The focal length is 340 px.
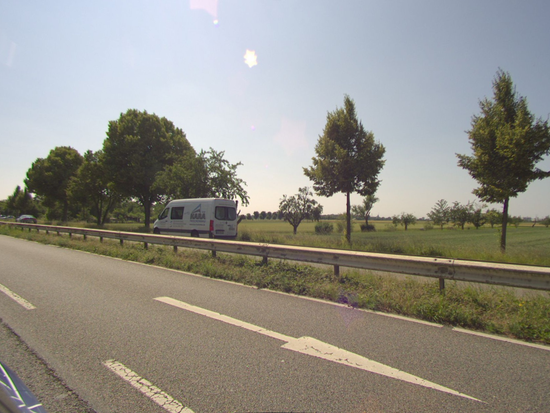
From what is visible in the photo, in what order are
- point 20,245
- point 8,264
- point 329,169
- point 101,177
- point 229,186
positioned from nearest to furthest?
point 8,264
point 20,245
point 329,169
point 229,186
point 101,177

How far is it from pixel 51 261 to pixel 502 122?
20376mm

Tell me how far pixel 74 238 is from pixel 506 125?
72.3 ft

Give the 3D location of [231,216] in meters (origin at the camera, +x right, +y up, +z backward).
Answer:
(-2.26, -0.52, -17.86)

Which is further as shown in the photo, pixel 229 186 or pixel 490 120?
pixel 229 186

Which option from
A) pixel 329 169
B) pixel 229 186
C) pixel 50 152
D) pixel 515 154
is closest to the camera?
pixel 515 154

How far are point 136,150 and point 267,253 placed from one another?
111 ft

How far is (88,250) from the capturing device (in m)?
13.2

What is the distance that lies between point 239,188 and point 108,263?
71.8ft

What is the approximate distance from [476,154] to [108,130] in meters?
39.5

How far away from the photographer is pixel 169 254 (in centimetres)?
1059

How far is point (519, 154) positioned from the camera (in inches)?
630

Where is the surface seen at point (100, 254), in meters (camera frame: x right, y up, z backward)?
(-6.18, -1.64, -12.23)

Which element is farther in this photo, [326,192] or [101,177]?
[101,177]

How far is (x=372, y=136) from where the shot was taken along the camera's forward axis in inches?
936

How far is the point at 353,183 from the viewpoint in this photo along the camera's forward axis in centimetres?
2469

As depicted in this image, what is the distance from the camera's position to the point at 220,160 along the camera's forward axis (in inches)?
1255

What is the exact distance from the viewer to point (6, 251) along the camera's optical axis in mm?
13812

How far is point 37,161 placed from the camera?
66.3 meters

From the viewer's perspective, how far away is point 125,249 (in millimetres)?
12564

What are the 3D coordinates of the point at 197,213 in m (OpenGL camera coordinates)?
(-4.46, -0.40, -19.72)

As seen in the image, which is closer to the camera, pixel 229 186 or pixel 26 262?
pixel 26 262

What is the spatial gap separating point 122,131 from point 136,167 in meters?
5.42
